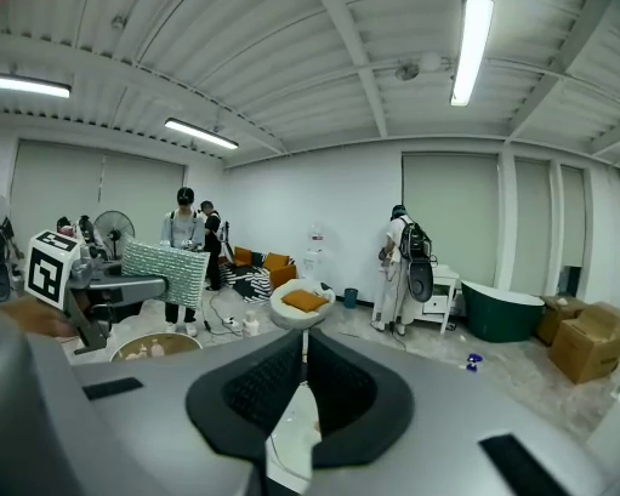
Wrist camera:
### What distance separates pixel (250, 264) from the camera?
About 12.2 ft.

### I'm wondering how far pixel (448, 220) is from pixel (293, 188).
About 9.1 ft.

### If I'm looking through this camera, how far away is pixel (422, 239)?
About 6.2 ft.

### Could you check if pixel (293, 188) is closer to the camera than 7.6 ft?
No.

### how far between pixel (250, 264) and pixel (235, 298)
About 3.0 ft.

